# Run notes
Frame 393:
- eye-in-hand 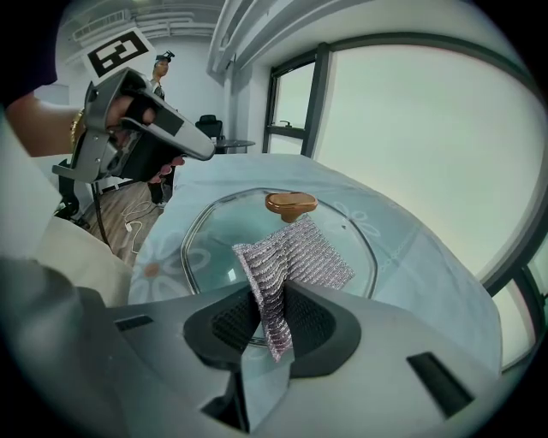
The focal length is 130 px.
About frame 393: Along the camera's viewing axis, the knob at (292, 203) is 6.3 in out.
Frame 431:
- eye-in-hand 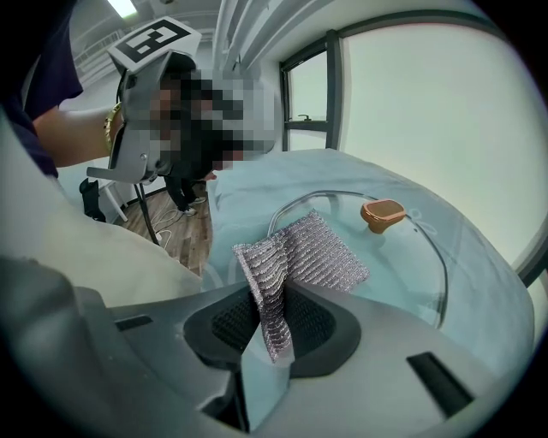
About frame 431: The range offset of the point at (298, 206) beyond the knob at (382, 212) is 5.3 in.
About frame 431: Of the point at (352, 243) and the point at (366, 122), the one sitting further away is the point at (366, 122).
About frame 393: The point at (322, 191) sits 15.1 in from the camera.
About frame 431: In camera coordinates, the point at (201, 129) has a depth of 3.7 in.
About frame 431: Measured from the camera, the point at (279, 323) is 3.8 in away.
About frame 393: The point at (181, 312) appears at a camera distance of 1.9 in.
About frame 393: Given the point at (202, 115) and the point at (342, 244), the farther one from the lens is the point at (202, 115).
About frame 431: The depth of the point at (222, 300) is 2.7 in.
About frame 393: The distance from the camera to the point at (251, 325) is 3.2 in.
